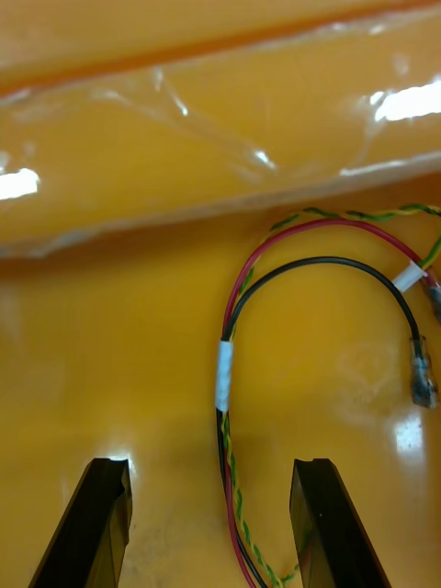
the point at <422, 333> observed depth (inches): 4
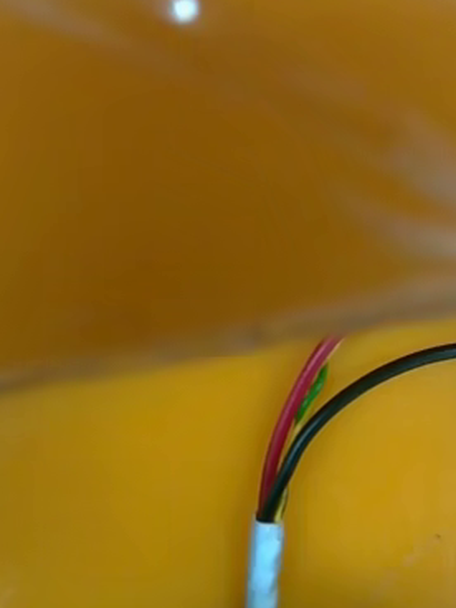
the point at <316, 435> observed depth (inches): 4
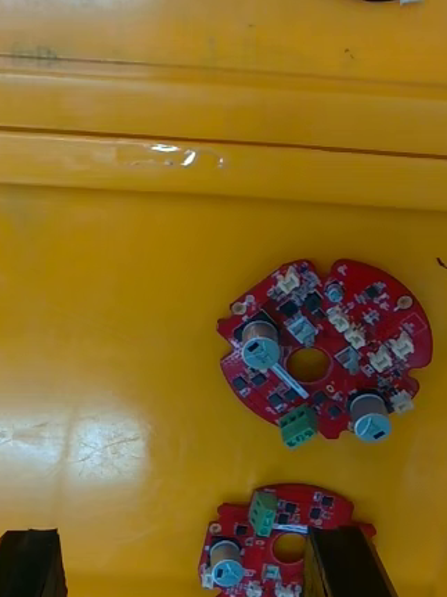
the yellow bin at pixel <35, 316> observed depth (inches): 9
